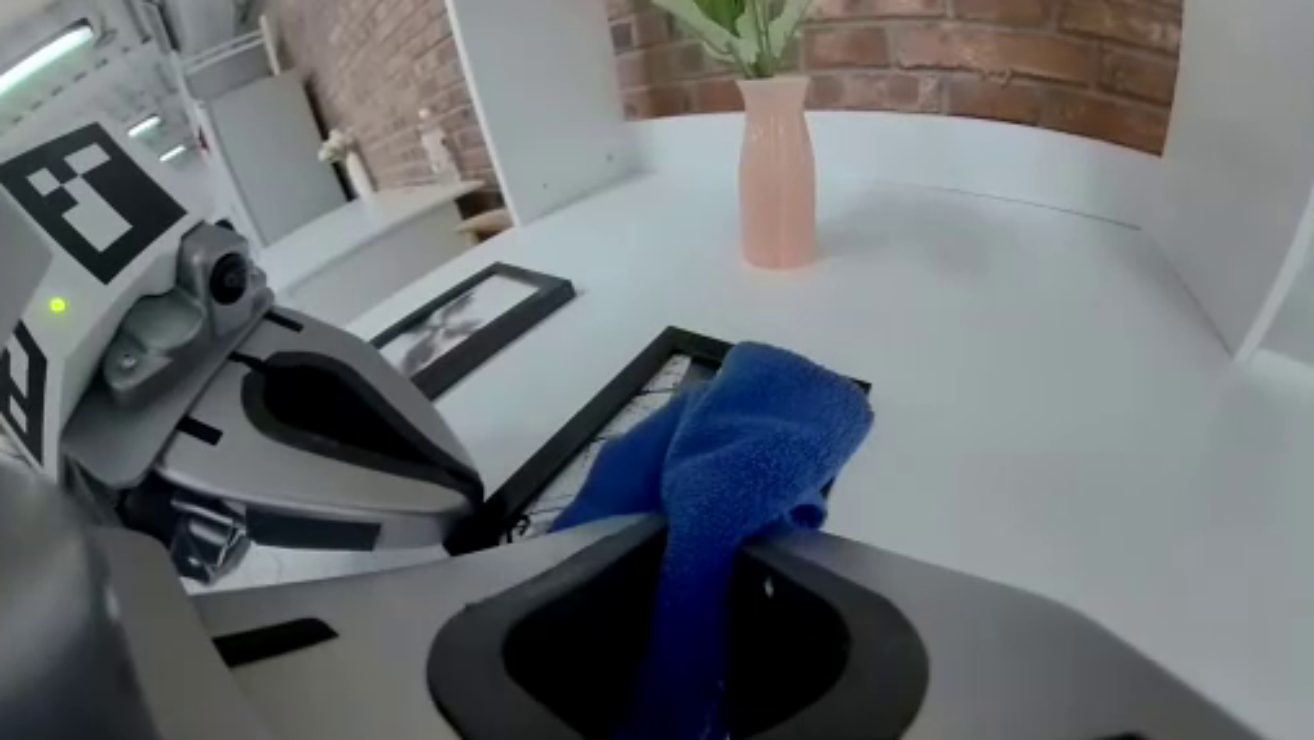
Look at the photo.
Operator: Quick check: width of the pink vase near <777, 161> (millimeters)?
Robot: About 49 millimeters
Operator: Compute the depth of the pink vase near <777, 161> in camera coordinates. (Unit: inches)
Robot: About 9.5 inches
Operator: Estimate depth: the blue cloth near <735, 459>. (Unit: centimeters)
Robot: About 9.7 centimeters
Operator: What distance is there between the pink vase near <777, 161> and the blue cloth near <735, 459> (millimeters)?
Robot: About 206 millimeters
